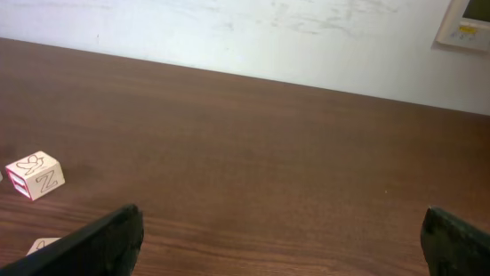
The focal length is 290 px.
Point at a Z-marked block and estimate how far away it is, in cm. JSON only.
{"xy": [36, 174], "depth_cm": 26.9}
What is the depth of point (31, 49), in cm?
55.7
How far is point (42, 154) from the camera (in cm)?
28.9
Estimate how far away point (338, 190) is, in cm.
36.7
